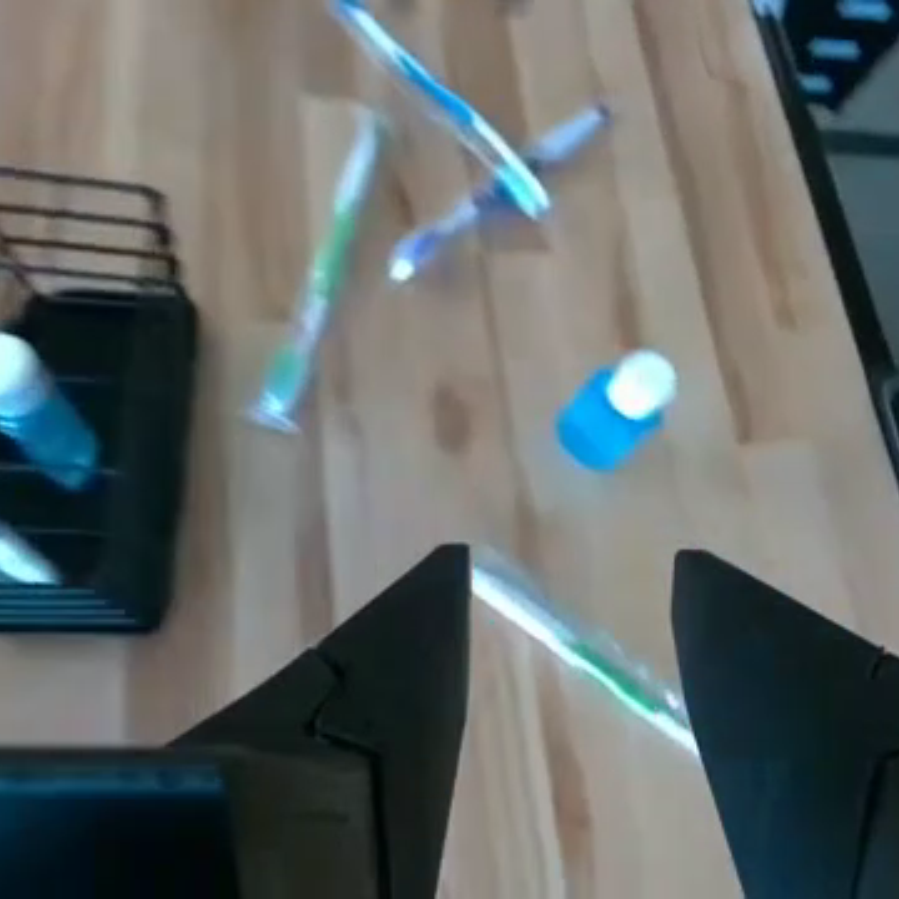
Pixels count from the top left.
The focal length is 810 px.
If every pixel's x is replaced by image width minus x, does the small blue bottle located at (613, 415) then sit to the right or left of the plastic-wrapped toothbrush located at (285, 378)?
left
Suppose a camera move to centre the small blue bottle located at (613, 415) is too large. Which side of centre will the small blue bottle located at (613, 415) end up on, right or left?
left
